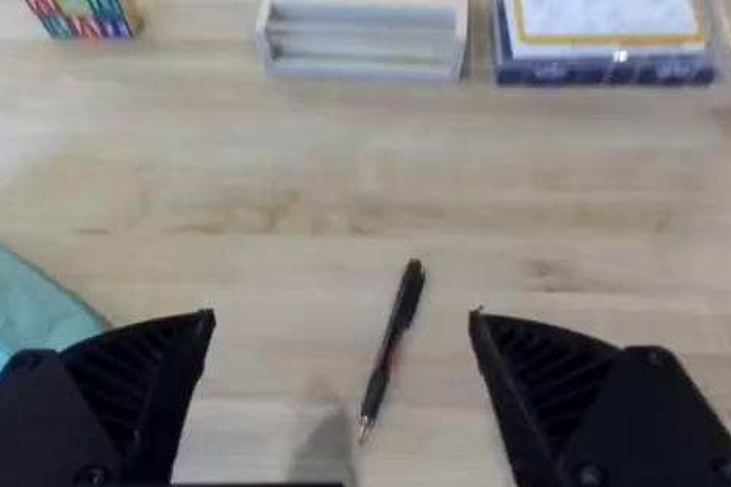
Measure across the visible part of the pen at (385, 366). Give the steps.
Real size ~ 14.3 cm
Opposite edges: (360, 444), (420, 261)
Apparent size = sqrt((420 - 360)**2 + (444 - 261)**2) = 193 px
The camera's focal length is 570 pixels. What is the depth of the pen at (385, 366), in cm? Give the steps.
Distance = focal length * real size / apparent size = 570 * 14.3 / 193 = 42.2 cm
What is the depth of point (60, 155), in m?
0.514
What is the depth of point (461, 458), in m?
0.391
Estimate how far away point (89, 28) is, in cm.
56.8
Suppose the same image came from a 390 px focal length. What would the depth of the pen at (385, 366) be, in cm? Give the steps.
Distance = focal length * real size / apparent size = 390 * 14.3 / 193 = 28.9 cm
